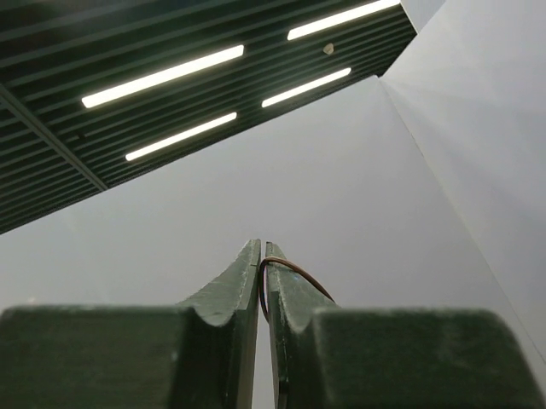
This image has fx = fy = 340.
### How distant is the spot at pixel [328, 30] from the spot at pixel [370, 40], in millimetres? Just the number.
775

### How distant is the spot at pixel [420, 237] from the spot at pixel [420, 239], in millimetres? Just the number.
6

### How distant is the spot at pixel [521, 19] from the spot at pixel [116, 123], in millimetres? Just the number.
2389

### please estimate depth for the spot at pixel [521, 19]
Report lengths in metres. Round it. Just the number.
0.54

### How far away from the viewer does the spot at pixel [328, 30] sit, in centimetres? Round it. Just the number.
280

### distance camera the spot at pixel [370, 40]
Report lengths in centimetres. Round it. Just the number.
334

